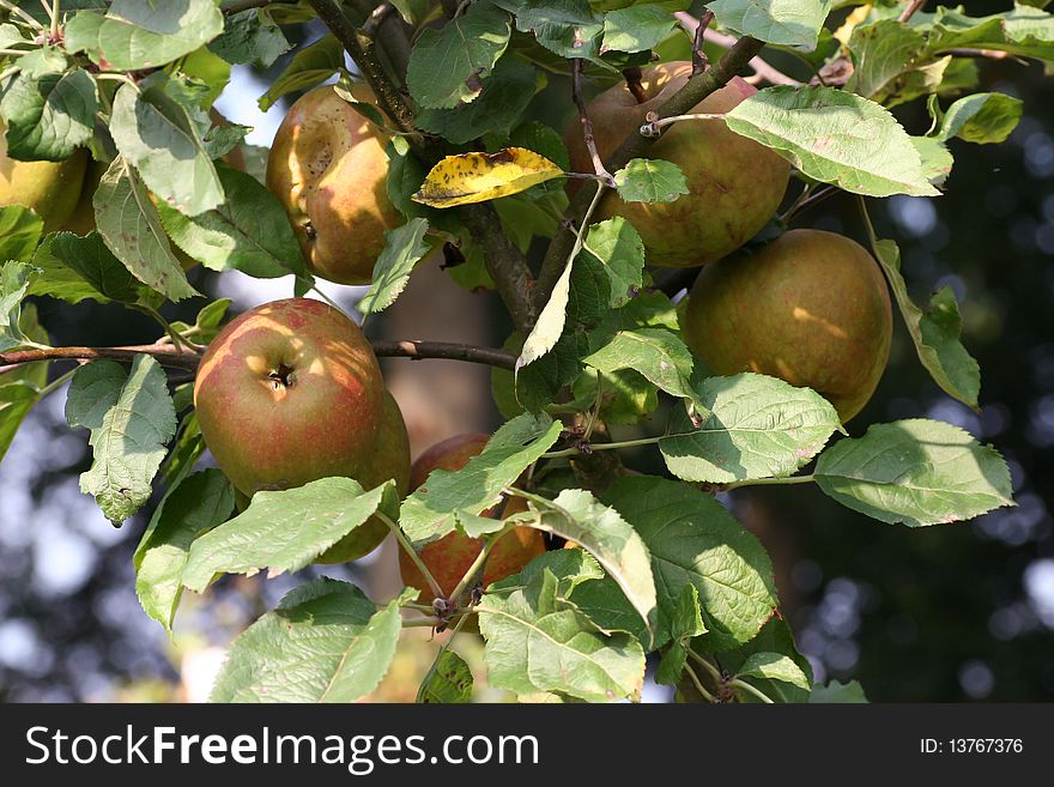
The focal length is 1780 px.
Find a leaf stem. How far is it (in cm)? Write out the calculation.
Location: (601, 447)
Endpoints: (541, 455), (661, 439)
Span in the image = sqrt((661 - 541)**2 + (455 - 439)**2) = 121 px
Actual span ~ 4.3 cm
Depth = focal length * actual span / span in the image = 1780 * 4.3 / 121 = 63.3 cm
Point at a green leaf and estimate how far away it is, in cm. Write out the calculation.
Location: (284, 528)
Endpoints: (183, 571), (394, 488)
Span in the image = sqrt((394 - 183)**2 + (571 - 488)**2) = 227 px
Actual span ~ 7.2 cm
Depth = focal length * actual span / span in the image = 1780 * 7.2 / 227 = 56.5 cm
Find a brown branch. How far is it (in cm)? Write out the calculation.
Location: (637, 151)
Endpoints: (534, 302), (745, 36)
Span in the image = sqrt((745 - 534)**2 + (302 - 36)**2) = 340 px
Actual span ~ 12.3 cm
Depth = focal length * actual span / span in the image = 1780 * 12.3 / 340 = 64.4 cm
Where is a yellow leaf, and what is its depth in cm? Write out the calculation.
Location: (484, 176)
Endpoints: (413, 195), (558, 167)
Span in the image = sqrt((558 - 413)**2 + (195 - 167)**2) = 148 px
Actual span ~ 5.2 cm
Depth = focal length * actual span / span in the image = 1780 * 5.2 / 148 = 62.5 cm
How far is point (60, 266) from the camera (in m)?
0.675
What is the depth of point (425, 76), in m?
0.639
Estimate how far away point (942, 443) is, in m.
0.668
